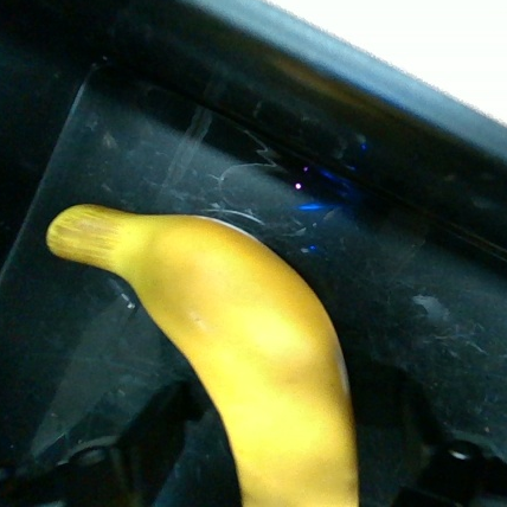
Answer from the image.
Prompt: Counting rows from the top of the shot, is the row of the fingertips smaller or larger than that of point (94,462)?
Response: smaller

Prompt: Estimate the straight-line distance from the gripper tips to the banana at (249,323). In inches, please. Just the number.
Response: 2.5

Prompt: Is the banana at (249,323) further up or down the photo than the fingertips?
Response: up

